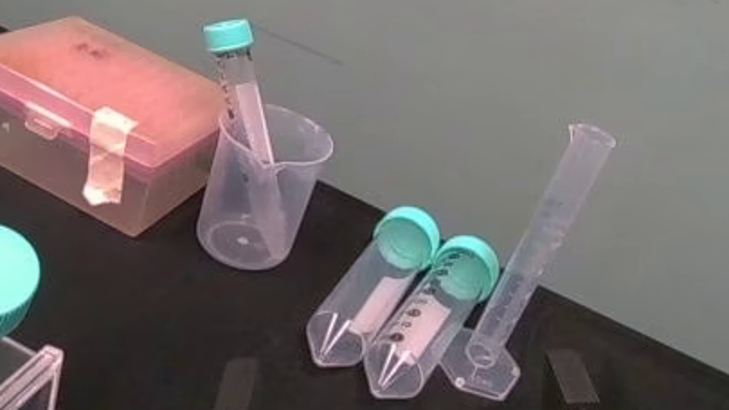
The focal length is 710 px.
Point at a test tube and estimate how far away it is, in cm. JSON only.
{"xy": [413, 342], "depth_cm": 31.3}
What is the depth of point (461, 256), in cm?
36.7
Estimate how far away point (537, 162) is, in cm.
66.3
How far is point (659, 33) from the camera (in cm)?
58.7
